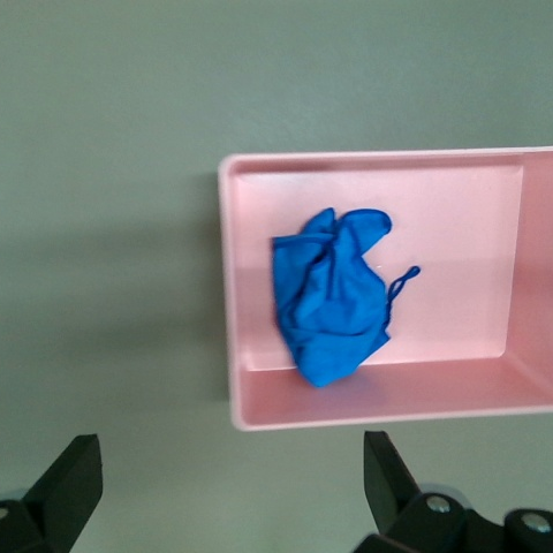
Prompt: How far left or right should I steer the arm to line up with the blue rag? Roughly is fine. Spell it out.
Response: Nine centimetres right

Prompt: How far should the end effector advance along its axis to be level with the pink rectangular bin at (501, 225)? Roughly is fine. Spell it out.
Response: Thirty-one centimetres

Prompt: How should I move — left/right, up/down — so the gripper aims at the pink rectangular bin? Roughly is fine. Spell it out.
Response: Twenty-seven centimetres right, then eight centimetres up

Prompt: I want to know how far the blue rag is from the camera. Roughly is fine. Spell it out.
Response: Forty-five centimetres

